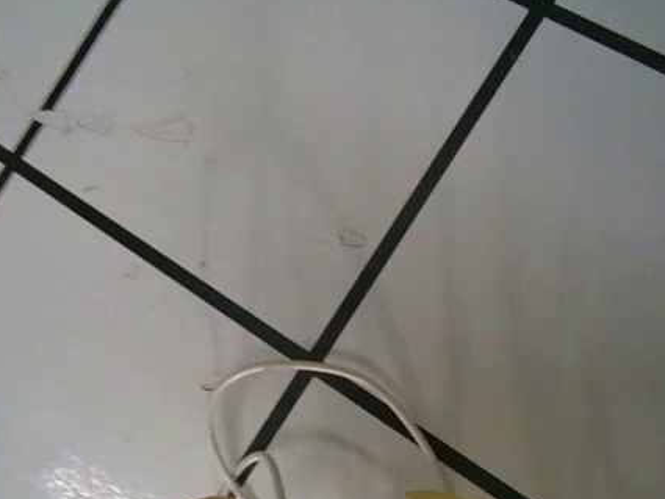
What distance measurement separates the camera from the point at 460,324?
14.1cm

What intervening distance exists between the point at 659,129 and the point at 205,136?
106 mm

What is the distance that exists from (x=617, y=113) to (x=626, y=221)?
25 millimetres

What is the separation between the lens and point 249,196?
0.15m

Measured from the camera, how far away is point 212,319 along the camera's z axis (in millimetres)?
150

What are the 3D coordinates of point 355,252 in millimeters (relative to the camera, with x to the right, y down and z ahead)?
(5, 1, 148)

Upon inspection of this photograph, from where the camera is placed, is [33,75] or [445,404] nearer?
[445,404]

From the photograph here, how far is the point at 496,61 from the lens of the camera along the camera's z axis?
0.15 metres

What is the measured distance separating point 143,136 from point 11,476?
0.09 meters

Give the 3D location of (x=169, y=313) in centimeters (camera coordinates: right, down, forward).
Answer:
(-4.1, 1.6, 15.2)

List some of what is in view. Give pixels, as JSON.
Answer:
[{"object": "cables", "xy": [305, 366]}]

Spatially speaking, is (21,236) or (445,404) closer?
(445,404)

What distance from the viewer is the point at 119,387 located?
0.15 m

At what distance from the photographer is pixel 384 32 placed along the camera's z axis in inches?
6.17

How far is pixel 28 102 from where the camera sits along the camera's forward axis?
0.557 feet

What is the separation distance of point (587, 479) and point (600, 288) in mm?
41

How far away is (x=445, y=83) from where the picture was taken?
152mm
